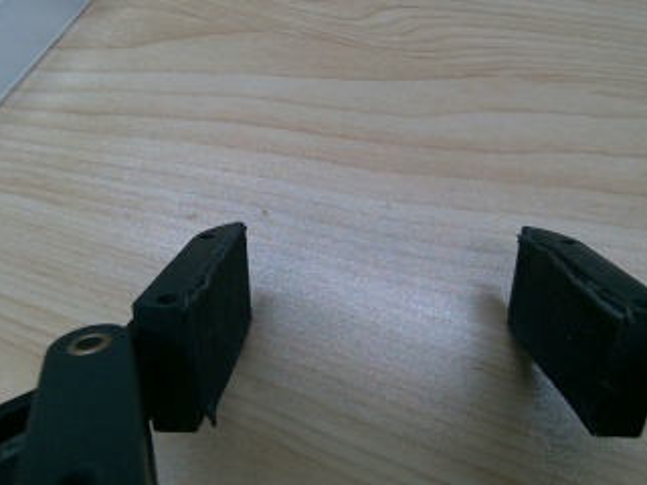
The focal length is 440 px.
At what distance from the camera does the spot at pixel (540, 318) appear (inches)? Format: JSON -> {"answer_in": 3.2}
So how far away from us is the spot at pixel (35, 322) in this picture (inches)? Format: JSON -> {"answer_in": 4.3}
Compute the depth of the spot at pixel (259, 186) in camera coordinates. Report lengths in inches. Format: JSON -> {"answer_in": 5.0}
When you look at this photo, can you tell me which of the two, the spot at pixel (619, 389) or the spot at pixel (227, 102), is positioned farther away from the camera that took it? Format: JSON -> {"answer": "spot at pixel (227, 102)"}
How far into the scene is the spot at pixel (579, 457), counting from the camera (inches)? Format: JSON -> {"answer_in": 3.5}
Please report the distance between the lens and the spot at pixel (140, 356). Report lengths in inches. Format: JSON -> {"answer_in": 2.7}
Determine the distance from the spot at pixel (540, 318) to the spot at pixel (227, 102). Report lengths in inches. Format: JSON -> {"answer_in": 4.4}
